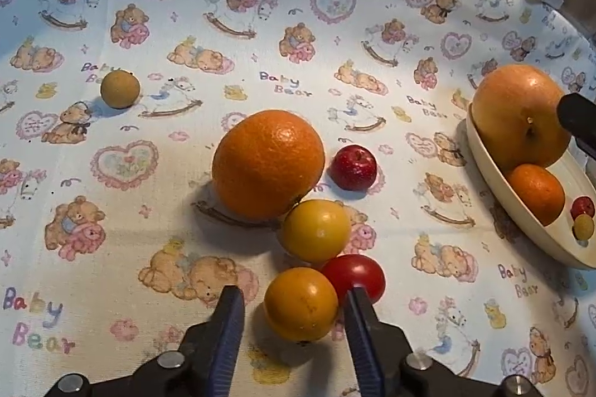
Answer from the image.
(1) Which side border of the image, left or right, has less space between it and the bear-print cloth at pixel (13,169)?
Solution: left
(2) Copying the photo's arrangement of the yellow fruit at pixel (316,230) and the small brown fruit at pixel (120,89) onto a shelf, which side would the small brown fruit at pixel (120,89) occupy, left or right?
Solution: left
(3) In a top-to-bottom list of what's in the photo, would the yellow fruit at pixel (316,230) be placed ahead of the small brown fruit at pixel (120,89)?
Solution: no
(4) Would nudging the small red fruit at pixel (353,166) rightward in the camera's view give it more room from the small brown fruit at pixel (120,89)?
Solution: yes
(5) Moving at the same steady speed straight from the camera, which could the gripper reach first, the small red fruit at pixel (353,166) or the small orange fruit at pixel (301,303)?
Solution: the small orange fruit
